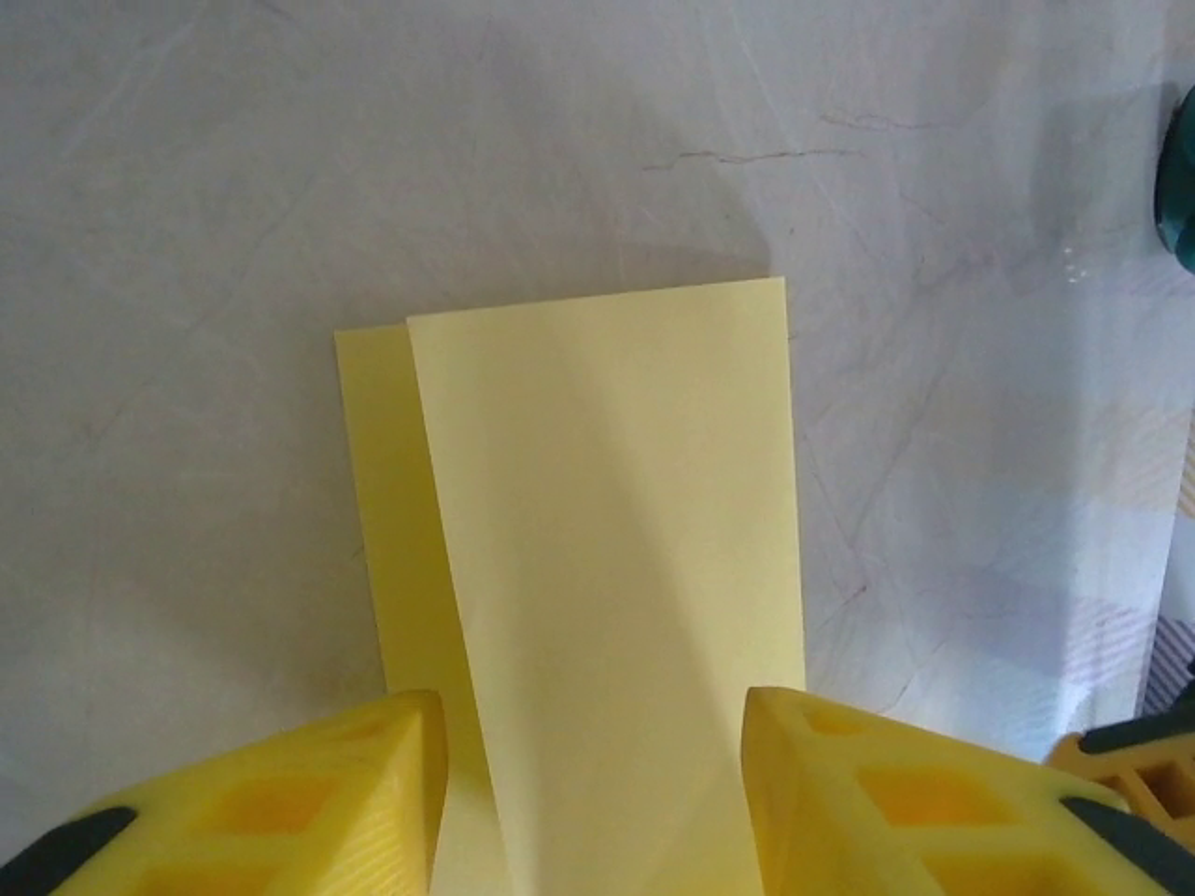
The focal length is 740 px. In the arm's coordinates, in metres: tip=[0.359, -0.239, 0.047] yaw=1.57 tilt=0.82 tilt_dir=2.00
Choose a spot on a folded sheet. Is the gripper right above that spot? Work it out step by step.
Folded sheet: at (607, 560)
Spot straight below the gripper: (498, 678)
Offset right in the picture: about 0.022 m
Offset up in the picture: about 0.013 m
Picture right, in the arm's axes = (cos(yaw), sin(yaw)) = (cos(1.57), sin(1.57)) = (0.001, 1.000)
Picture up, in the arm's axes = (-sin(yaw), cos(yaw)) = (-1.000, 0.001)
Move = offset right * picture right + offset up * picture up = 0.022 * (0.001, 1.000) + 0.013 * (-1.000, 0.001) = (-0.013, 0.022) m
New position = tip + move = (0.359, -0.239) + (-0.013, 0.022) = (0.346, -0.217) m
Length of the move = sqrt((-0.013)^2 + 0.022^2) = 0.026 m
Lined up (within 0.02 m)? 0.026 >= 0.02, so no
